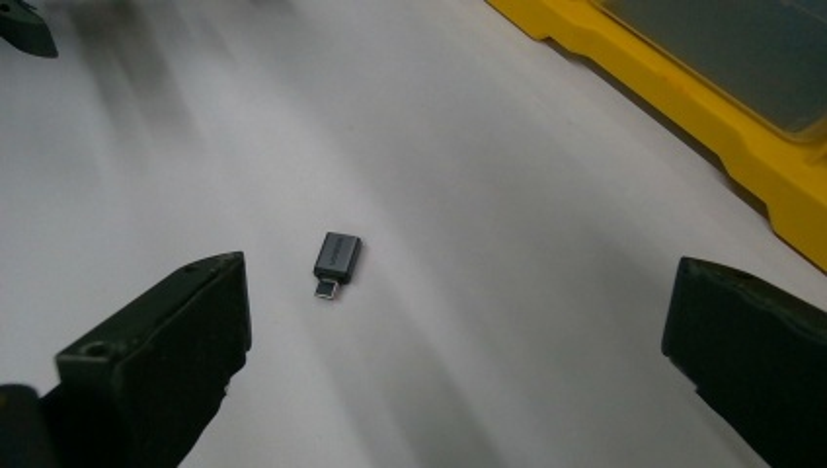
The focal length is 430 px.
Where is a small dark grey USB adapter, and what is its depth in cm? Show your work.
Location: (334, 268)
Endpoints: (325, 296), (344, 235)
Size in pixels = sqrt((344 - 325)**2 + (296 - 235)**2) = 64 px
Physical size ~ 2.6 cm
Depth = focal length * physical size / size in pixels = 430 * 2.6 / 64 = 17.5 cm
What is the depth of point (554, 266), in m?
0.166
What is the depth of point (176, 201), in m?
0.197
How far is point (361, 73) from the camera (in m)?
0.230
